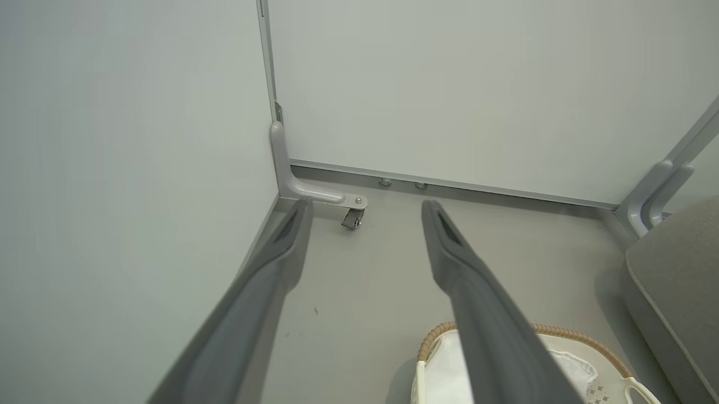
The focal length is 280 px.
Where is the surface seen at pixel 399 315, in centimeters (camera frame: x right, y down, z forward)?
(7.6, 23.5, 52.4)

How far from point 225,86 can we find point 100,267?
0.795 feet

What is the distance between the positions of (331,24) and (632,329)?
861 mm

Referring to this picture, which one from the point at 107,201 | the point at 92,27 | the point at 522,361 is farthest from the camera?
the point at 107,201

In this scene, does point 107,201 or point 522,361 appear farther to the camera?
point 107,201

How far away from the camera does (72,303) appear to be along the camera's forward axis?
0.184 m

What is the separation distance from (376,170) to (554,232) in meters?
0.509

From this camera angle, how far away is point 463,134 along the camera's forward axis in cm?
63.3

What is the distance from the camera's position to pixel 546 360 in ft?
0.178

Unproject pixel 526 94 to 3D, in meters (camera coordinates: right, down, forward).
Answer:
(0.345, -0.206, 0.560)

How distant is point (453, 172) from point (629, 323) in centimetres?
49.0

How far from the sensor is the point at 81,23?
163 mm

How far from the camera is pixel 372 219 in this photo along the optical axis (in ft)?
2.310

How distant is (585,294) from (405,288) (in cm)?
41.1

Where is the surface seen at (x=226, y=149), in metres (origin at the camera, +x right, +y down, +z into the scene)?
(-0.181, -0.060, 0.372)

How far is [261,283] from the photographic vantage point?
70 millimetres

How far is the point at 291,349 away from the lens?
1.523 feet

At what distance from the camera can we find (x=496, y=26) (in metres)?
0.485

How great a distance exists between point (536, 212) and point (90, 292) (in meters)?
0.923

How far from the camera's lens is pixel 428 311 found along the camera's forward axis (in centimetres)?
53.6

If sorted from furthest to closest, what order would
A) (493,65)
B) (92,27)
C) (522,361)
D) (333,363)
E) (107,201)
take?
(493,65) → (333,363) → (107,201) → (92,27) → (522,361)

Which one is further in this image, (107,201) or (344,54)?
(344,54)

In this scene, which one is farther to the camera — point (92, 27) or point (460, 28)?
point (460, 28)
